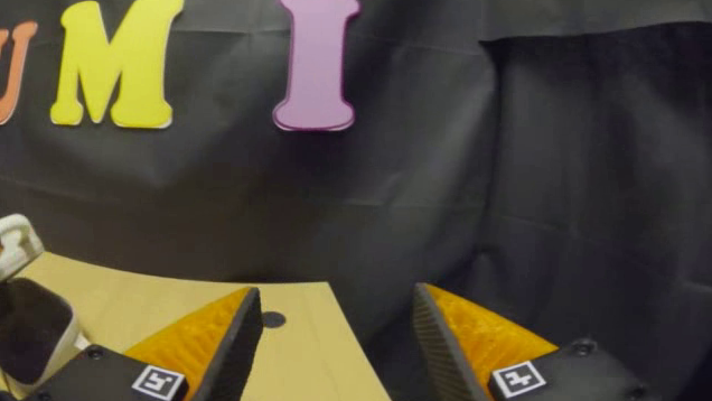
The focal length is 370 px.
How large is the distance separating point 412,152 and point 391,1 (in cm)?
37.8

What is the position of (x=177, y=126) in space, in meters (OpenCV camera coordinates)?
(-0.342, -0.159, 0.634)

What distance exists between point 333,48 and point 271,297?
1.897 ft

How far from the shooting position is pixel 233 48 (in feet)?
2.051

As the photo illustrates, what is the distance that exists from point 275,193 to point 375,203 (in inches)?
8.36

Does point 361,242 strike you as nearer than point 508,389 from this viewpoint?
No

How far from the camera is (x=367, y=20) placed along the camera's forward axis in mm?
675

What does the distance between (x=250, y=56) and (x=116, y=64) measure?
0.278 meters

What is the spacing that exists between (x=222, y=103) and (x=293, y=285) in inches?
17.74

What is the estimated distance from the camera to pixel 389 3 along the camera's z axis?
677mm

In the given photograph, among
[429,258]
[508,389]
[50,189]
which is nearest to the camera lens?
[508,389]

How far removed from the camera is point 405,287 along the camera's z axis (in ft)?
2.817

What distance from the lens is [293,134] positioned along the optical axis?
70.3 cm

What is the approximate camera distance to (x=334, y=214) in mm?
767

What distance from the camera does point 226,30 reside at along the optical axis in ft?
2.002

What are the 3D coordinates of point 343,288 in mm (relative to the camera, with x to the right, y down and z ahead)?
(-27, 226, 815)

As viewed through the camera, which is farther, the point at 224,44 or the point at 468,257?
the point at 468,257

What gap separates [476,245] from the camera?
35.09 inches

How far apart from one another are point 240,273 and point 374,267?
0.297 meters

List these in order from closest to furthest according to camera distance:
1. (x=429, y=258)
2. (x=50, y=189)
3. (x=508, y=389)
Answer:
1. (x=508, y=389)
2. (x=50, y=189)
3. (x=429, y=258)

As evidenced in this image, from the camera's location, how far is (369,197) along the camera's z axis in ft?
2.557

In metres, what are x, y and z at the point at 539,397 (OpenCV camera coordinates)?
(0.042, 0.051, 0.064)
